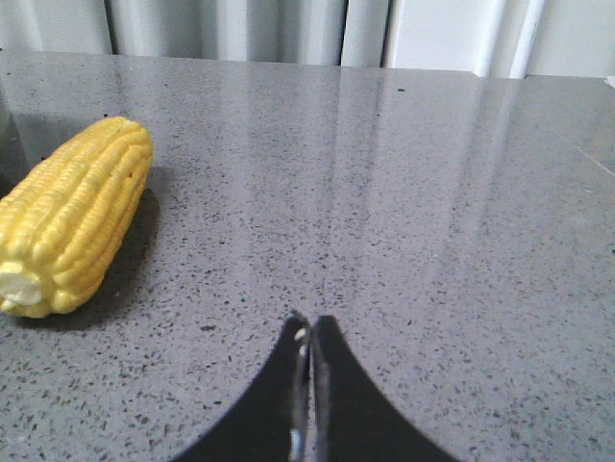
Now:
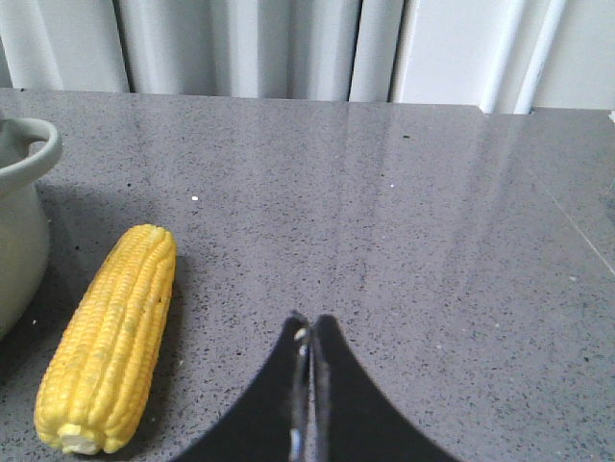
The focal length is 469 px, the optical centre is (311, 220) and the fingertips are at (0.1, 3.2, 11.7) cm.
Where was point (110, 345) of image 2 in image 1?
[66, 191]
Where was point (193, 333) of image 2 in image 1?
[170, 226]
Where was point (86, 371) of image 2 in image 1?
[34, 206]
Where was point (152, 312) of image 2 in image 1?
[120, 180]
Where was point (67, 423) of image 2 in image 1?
[6, 261]
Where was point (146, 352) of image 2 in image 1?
[111, 212]
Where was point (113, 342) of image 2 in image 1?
[71, 189]
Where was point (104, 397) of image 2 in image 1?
[53, 232]
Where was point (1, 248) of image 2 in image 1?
out of view
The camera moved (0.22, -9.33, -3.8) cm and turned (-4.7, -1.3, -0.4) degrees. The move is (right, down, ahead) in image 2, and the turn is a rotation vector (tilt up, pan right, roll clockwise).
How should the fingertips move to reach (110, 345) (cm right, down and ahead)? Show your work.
In image 1: (66, 191)
Lens distortion: small
Without the rotation = (66, 191) rotated by (4.7, 1.3, 0.4) degrees = (78, 151)
Disparity in y = 151 − 345 = -194 px
Pixels from centre = 151 − 220 = -69 px
Depth = (focal length × move down − pixels from centre × move ahead) ÷ disparity = (469 × (-9.33) − (-69) × (-3.8)) ÷ (-194) = (-4375.77 − 262.2) ÷ (-194) = -4637.97 ÷ (-194) = 23.9 cm
Right of the camera ≈ -10.1 cm
Down from the camera ≈ 6.3 cm
Offset = (right, down, depth) − fingertips = (-10.1, 6.3, 23.9) − (0.1, 3.2, 11.7) = (-10.2, 3.1, 12.2) cm
Would closing now pinch that exact spot? no
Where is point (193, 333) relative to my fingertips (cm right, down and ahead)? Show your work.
In image 1: (170, 226)
Lens distortion: small
Without the rotation = (170, 226) rotated by (4.7, 1.3, 0.4) degrees = (181, 187)
Disparity in y = 187 − 333 = -146 px
Pixels from centre = 187 − 220 = -33 px
Depth = (focal length × move down − pixels from centre × move ahead) ÷ disparity = (469 × (-9.33) − (-33) × (-3.8)) ÷ (-146) = (-4375.77 − 125.4) ÷ (-146) = -4501.17 ÷ (-146) = 30.8 cm
Right of the camera = (x − centre x) × depth ÷ focal length = (193 − 311) × 30.8 ÷ 469 = -7.7 cm
Down from the camera = (y − centre y) × depth ÷ focal length = (333 − 220) × 30.8 ÷ 469 = 7.4 cm
Offset = (right, down, depth) − fingertips = (-7.7, 7.4, 30.8) − (0.1, 3.2, 11.7) = (-7.8, 4.2, 19.1) cm
Would closing now pinch that exact spot? no
